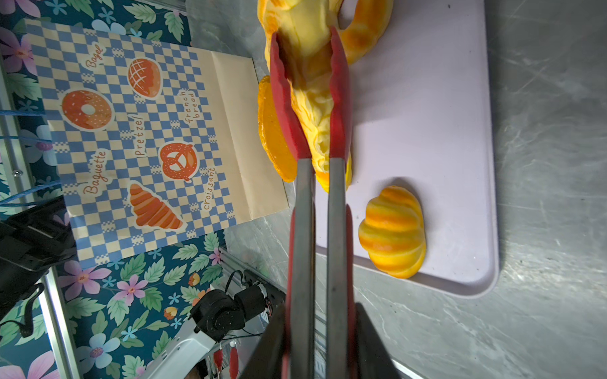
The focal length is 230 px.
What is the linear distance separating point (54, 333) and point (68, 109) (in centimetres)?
56.9

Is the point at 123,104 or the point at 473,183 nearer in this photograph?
the point at 473,183

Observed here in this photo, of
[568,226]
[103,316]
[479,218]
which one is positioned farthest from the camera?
[103,316]

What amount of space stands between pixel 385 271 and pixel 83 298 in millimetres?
771

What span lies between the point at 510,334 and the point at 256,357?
0.793 ft

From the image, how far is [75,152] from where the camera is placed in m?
0.277

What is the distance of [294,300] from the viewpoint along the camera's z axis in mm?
75

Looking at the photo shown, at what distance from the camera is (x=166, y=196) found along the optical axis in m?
0.321

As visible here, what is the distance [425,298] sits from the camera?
242mm

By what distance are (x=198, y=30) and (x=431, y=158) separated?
2.260 ft

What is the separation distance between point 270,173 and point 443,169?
281 mm

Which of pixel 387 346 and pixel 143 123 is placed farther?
pixel 143 123

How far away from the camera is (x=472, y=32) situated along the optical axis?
16.9 cm

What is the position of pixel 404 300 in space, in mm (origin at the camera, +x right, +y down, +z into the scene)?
(122, 124, 264)

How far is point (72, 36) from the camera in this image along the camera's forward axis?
28.9 cm

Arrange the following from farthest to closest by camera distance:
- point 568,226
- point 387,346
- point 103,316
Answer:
1. point 103,316
2. point 387,346
3. point 568,226

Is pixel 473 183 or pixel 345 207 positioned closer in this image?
pixel 345 207

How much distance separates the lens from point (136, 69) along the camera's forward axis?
320 mm

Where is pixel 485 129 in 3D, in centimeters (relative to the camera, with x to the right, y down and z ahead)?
(14.9, -4.6, 17.3)

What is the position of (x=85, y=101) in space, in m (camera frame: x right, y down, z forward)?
(-0.263, -0.100, 0.289)

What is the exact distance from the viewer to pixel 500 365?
0.643 feet

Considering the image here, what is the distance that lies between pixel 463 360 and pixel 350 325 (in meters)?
0.247

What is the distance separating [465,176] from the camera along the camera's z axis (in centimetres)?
19.0
